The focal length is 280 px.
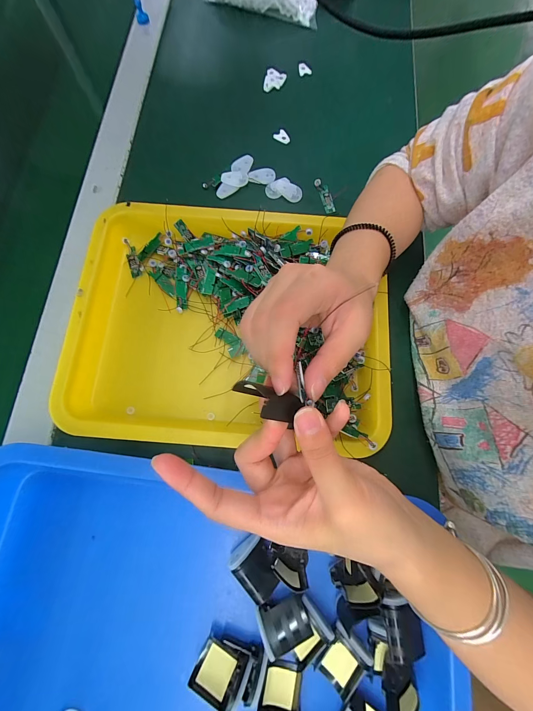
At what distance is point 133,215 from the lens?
0.333m

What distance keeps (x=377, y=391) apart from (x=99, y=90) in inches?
56.11

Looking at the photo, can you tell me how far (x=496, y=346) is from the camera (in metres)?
0.207

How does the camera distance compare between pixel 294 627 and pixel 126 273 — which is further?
pixel 126 273

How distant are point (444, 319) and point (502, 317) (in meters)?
0.062

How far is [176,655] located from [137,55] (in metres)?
0.768

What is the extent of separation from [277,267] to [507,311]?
202 mm

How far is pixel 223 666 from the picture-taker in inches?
9.28

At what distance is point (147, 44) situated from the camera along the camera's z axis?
449 millimetres

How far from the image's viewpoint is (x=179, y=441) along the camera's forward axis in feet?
0.870

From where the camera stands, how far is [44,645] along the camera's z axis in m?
0.243

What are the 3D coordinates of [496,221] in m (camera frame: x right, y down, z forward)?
(0.162, -0.094, 0.199)

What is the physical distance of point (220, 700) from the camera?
0.728 feet

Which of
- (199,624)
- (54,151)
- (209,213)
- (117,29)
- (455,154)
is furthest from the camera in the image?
(117,29)

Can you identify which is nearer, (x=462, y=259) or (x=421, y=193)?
(x=462, y=259)

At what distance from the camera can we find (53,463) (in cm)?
25.1

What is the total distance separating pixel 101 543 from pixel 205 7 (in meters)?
0.813

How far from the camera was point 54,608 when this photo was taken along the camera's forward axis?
0.252 meters

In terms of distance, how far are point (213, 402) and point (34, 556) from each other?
0.707ft

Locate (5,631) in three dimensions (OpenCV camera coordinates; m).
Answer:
(-0.228, 0.241, 0.247)

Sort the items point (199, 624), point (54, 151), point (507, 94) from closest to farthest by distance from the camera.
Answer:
point (507, 94), point (199, 624), point (54, 151)

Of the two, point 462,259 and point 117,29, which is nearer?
point 462,259

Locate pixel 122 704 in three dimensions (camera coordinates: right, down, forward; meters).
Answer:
(-0.119, 0.289, 0.234)
